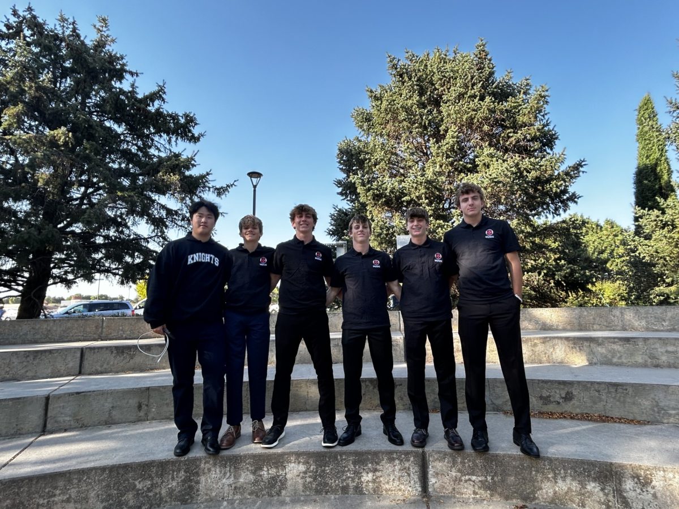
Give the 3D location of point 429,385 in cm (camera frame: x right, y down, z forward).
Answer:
(97, 141, 378)

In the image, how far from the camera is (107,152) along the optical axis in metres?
13.0

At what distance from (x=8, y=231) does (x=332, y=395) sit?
12.3m

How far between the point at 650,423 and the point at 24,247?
14.1m

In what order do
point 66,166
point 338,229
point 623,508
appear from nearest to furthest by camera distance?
point 623,508
point 66,166
point 338,229

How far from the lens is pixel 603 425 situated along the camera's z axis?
3.24 metres

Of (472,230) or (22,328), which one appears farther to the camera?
(22,328)

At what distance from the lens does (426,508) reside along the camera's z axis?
95.3 inches

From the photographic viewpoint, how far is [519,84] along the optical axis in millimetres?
14836

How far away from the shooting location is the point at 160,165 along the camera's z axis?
43.0 ft

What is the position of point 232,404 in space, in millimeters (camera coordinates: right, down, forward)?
(-903, 1272, 2982)

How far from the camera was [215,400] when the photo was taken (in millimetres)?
2838

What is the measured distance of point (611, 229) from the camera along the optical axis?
32719 mm

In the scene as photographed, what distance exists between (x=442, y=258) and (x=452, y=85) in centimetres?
1434

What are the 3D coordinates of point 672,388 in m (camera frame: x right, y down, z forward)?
(3.12, 1.26, 3.30)

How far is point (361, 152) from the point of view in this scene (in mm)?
15523

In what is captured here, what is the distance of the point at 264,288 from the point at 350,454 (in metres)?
1.50

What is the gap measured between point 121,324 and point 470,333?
683 centimetres

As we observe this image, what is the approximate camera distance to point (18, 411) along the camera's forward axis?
3230 millimetres

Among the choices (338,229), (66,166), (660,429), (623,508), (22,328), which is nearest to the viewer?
(623,508)

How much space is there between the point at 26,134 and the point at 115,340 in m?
8.61

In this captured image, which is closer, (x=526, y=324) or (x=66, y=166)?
(x=526, y=324)

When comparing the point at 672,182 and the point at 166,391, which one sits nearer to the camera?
the point at 166,391
